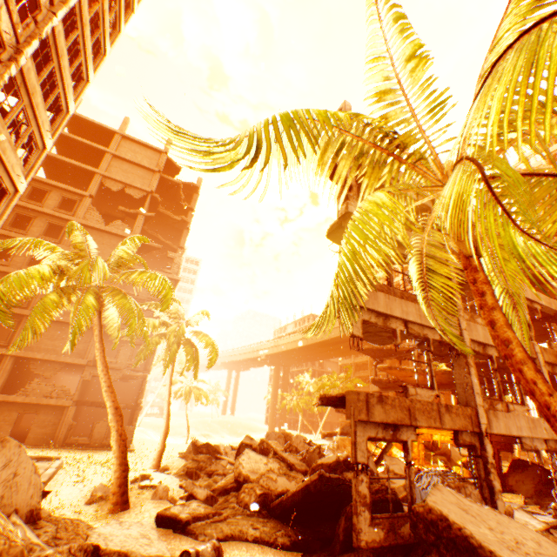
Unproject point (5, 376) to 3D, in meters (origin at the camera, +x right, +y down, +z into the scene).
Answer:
(-20.21, 7.25, 20.62)

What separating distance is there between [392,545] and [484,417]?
16.5ft

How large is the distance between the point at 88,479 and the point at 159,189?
3116cm

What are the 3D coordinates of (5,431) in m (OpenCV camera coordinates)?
(-19.39, 10.86, 19.80)

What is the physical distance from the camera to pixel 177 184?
33.9 meters

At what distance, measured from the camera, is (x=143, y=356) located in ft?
62.9

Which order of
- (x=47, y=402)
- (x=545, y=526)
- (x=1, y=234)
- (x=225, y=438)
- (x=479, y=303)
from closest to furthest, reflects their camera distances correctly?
(x=479, y=303), (x=545, y=526), (x=47, y=402), (x=1, y=234), (x=225, y=438)

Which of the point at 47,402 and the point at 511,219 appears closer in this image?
the point at 511,219

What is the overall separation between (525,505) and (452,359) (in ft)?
24.8

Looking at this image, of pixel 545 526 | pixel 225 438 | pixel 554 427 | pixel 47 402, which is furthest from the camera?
pixel 225 438

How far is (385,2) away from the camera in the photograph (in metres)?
2.97

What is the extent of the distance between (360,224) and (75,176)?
3642cm

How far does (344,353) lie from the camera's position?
193 feet

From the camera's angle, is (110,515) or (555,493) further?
(555,493)

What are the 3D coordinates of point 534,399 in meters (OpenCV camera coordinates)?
(2.70, 1.27, 2.93)

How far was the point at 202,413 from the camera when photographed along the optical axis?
77688 mm

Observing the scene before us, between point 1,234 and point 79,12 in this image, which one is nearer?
point 79,12

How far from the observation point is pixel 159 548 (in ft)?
18.7

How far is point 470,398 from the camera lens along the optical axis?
9031 millimetres

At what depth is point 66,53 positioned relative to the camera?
45.8 ft

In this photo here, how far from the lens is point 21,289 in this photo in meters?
9.85

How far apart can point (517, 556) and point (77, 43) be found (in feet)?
83.2

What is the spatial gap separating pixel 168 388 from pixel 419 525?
1730 cm
